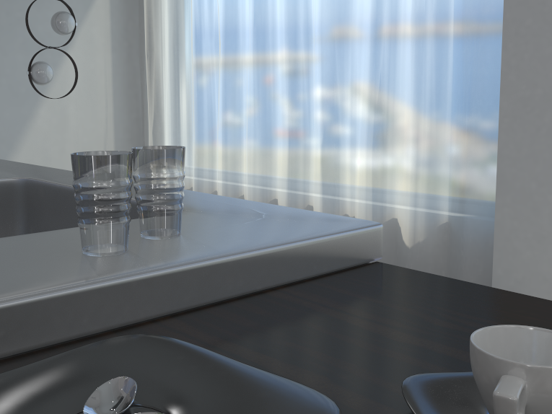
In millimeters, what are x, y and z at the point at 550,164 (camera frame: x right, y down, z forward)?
(1193, -185, 2840)

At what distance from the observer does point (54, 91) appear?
4927 millimetres

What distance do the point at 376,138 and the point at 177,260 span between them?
2961 mm

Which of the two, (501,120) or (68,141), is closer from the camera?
(501,120)

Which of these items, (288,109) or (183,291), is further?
(288,109)

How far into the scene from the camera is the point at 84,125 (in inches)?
202

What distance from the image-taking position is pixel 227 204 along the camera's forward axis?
1122mm

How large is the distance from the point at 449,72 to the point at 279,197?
1.43m

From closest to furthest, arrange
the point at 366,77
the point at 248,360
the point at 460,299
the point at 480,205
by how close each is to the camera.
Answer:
the point at 248,360, the point at 460,299, the point at 480,205, the point at 366,77

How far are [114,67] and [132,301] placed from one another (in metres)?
4.91

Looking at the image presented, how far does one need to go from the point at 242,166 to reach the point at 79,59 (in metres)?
1.70

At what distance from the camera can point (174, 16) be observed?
483 centimetres

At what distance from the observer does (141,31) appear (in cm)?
526

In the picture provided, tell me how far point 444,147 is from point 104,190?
9.32 feet

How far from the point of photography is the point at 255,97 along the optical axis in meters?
4.25

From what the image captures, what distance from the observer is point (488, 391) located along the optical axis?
1.45ft

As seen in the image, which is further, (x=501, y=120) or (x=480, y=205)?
(x=480, y=205)

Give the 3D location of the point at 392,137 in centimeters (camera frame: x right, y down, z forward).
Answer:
(64, -39, 356)

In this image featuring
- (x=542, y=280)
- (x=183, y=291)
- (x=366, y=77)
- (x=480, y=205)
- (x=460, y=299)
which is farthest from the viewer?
(x=366, y=77)

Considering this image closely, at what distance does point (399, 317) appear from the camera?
0.71 meters

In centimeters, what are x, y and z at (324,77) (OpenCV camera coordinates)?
(28, -77, 377)

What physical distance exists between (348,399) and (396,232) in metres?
3.17

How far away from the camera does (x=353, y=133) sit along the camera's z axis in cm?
373
